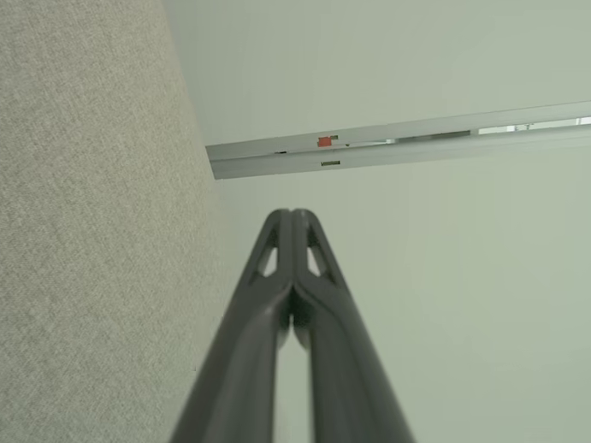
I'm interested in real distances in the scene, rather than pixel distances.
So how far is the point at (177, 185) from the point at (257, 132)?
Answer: About 0.42 meters, straight-line.
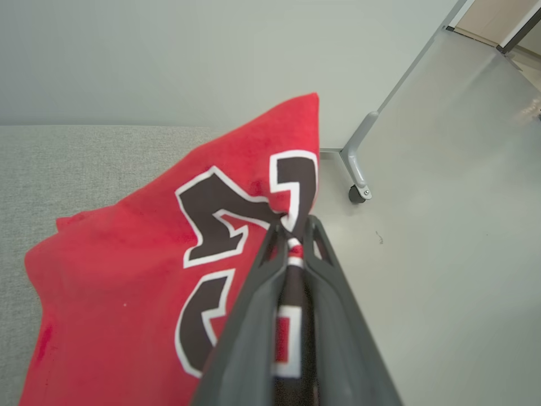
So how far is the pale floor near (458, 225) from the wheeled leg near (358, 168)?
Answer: About 0.42 meters, straight-line.
